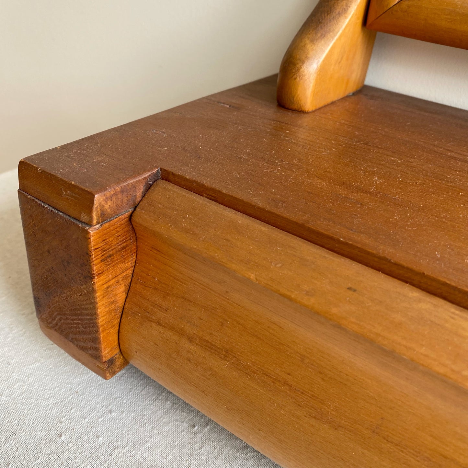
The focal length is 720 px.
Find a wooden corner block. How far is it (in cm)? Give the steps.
Position in the image: (80, 281)
Edges: (59, 211), (107, 378)
Span in pixels = √((107 − 59)² + (378 − 211)²) = 174 px
Physical span ≈ 7.0 cm
Distance = focal length × physical span ÷ span in pixels = 720 × 7.0 ÷ 174 = 29.0 cm
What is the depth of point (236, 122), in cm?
32.6
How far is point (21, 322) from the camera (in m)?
0.353
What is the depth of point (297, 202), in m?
0.264
